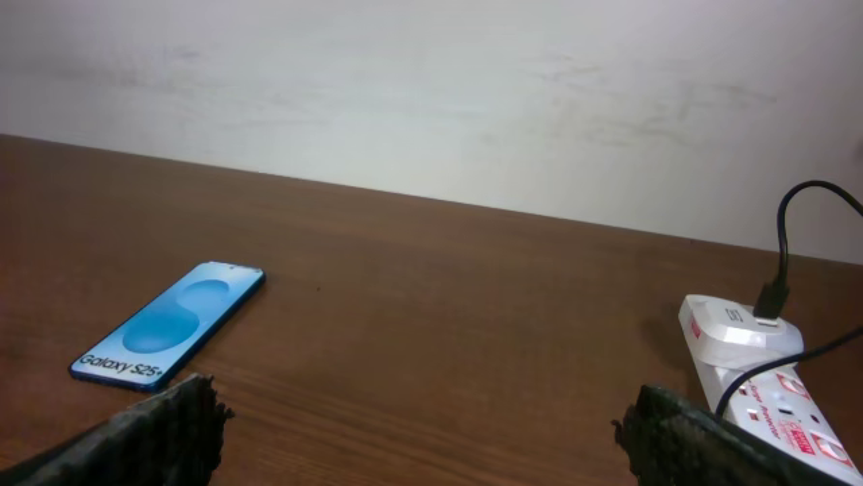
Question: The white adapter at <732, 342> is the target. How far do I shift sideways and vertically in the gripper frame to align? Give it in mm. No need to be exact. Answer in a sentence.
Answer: To line the gripper up with the white adapter at <732, 342> in its own frame, it should move 220 mm right and 126 mm down.

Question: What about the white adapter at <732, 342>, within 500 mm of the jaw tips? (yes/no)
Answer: yes

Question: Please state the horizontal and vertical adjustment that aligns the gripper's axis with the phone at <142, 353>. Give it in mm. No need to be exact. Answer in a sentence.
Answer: In the gripper's own frame, pointing the fingers straight at the phone at <142, 353> calls for a shift of 219 mm left and 143 mm down.

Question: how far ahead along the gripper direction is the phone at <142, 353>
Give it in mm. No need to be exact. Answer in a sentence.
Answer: In the pointing direction, the distance still to close between the jaws and the phone at <142, 353> is 193 mm.

